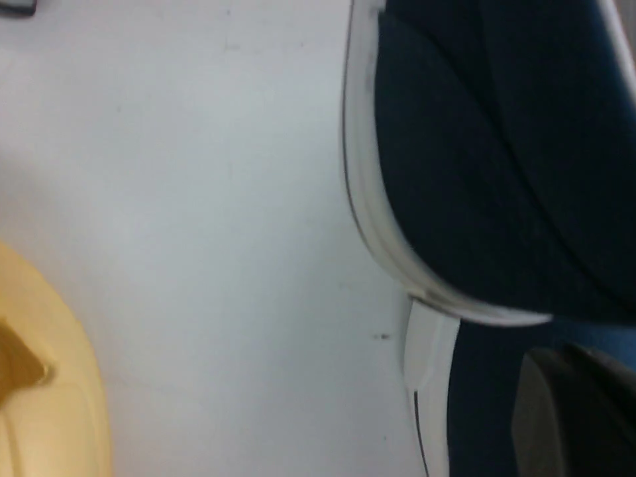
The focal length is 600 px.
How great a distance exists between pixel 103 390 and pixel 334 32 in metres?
0.140

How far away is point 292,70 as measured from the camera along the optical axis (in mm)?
204

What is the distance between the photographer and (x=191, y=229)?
19.6cm

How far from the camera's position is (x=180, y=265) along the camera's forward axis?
0.640 feet

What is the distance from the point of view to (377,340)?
8.48 inches

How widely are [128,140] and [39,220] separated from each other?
36 millimetres

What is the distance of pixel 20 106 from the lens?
181 millimetres

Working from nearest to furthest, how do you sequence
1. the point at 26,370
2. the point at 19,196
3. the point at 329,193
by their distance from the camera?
the point at 26,370, the point at 19,196, the point at 329,193

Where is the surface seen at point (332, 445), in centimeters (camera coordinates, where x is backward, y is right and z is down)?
(-21.1, 0.5, 7.3)

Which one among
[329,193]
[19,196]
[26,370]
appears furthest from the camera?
[329,193]

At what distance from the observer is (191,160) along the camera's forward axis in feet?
0.641

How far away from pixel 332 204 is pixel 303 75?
0.147ft

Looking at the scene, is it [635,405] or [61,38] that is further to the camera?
[61,38]

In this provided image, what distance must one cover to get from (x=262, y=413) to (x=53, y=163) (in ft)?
0.343

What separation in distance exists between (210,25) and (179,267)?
0.260 feet

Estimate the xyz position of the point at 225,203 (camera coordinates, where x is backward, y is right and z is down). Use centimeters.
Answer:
(-19.9, -3.1, -1.2)

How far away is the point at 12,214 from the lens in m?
0.181

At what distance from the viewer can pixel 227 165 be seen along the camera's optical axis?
199 millimetres

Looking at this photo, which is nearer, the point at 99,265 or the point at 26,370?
the point at 26,370

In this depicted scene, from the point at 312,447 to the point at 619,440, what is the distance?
138 millimetres

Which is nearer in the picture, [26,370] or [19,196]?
[26,370]

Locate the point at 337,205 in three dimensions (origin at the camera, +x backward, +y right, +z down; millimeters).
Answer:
(-210, 7, -12)

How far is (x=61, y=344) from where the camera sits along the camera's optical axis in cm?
16.5
